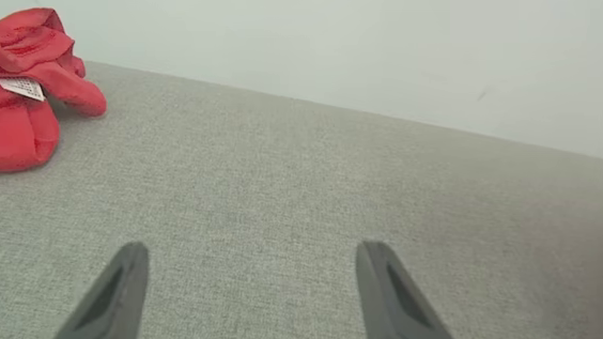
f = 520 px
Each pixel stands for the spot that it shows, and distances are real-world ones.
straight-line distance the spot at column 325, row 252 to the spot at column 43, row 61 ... 23 cm.
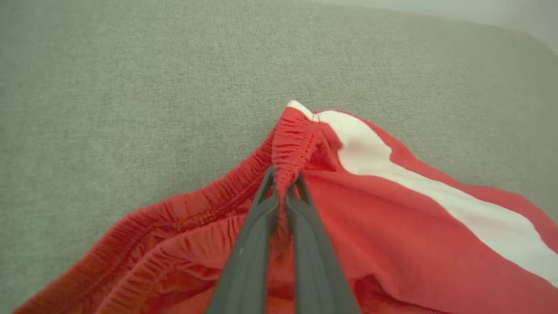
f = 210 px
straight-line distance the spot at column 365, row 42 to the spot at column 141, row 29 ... 21 cm.
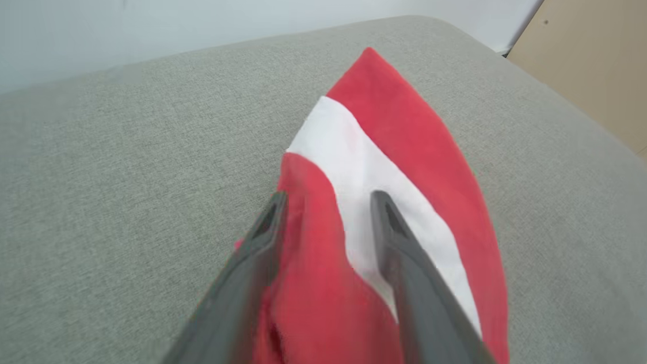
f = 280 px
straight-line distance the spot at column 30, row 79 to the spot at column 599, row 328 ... 65 cm.
